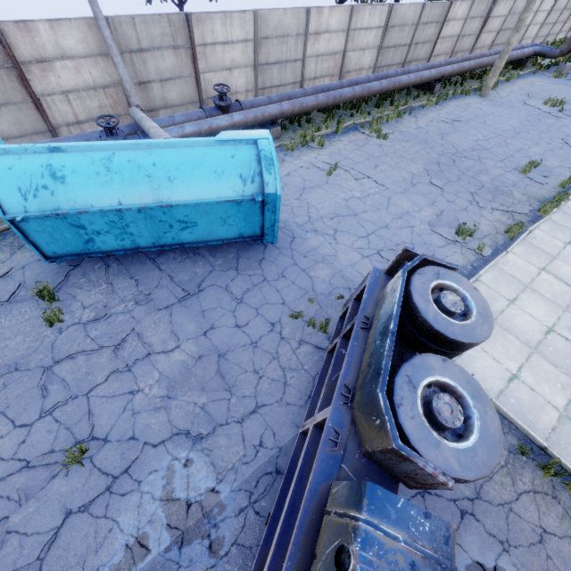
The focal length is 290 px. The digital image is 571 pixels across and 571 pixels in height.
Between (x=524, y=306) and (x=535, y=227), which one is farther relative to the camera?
(x=535, y=227)

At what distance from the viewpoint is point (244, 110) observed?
468 inches

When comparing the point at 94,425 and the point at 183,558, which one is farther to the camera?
the point at 94,425

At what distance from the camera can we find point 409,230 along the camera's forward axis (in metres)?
9.25

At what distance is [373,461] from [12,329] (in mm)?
7571

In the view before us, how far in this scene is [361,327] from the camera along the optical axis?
4152 mm

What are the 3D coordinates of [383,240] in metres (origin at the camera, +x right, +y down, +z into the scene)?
(3.03, -1.40, 8.87)

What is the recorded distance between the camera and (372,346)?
3.76m

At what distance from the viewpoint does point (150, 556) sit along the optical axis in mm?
4164

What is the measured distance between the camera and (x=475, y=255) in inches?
342

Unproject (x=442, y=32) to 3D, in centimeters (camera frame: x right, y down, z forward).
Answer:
(1047, -1692, 1909)

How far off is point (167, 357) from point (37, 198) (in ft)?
13.3

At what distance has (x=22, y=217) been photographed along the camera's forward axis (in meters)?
5.60

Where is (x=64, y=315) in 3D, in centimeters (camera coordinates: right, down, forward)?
(-506, 68, 654)

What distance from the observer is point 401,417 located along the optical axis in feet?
9.48

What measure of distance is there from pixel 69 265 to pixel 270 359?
5.87 m

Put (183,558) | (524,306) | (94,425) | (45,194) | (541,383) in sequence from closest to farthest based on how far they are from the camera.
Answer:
(183,558), (94,425), (45,194), (541,383), (524,306)

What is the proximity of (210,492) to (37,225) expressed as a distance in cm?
621

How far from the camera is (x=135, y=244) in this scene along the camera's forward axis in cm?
694

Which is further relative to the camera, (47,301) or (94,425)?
(47,301)

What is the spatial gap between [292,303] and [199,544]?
183 inches

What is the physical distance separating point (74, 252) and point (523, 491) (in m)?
10.2

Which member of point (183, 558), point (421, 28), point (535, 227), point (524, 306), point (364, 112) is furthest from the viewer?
point (421, 28)
